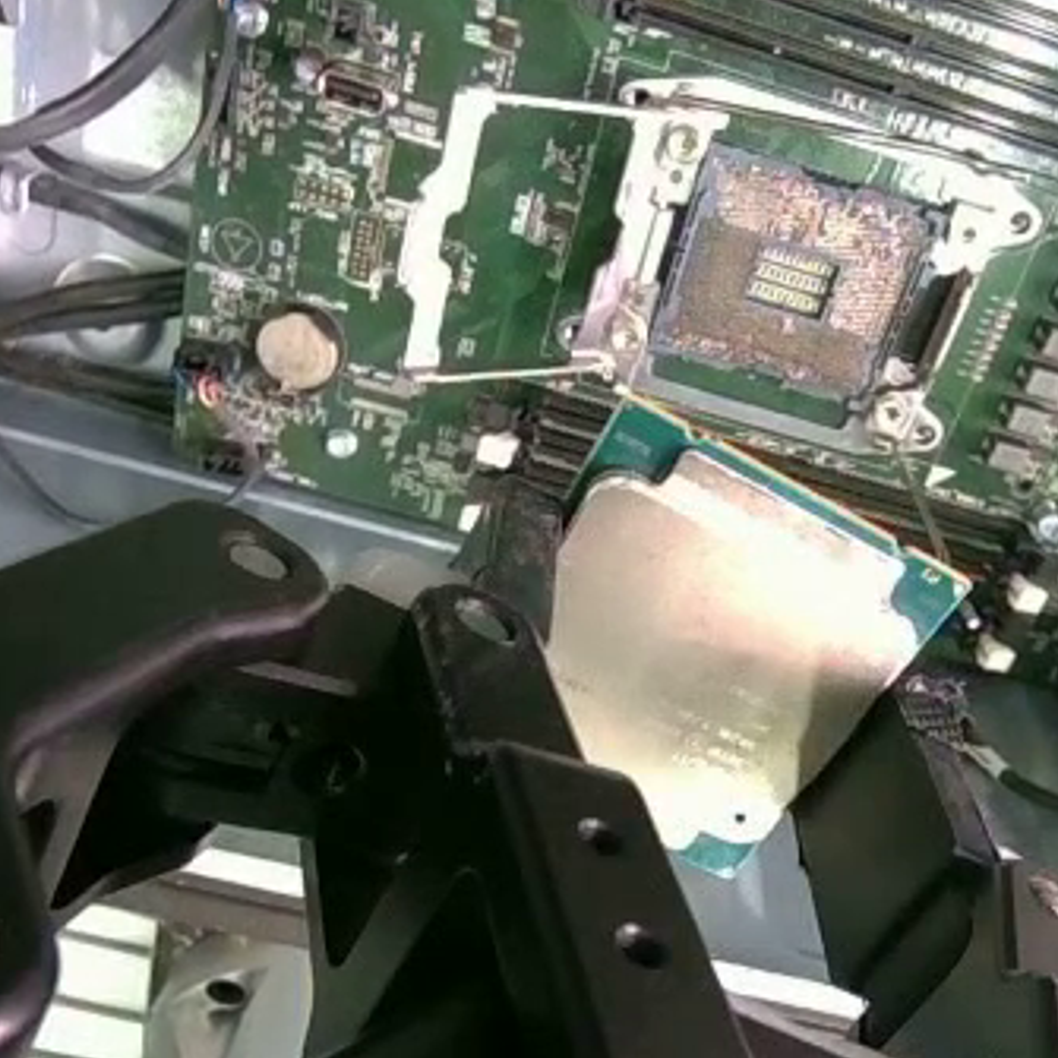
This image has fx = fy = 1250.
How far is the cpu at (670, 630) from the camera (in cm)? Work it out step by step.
Real size ≈ 4.1 cm
Edges: (556, 566), (851, 732)
Apparent size = √((851 - 556)² + (732 - 566)²) = 338 px
Distance from the camera = focal length · real size / apparent size = 1250 · 4.1 / 338 = 15.2 cm
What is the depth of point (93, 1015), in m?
0.498
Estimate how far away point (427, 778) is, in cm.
10.1
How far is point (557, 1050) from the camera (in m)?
0.073
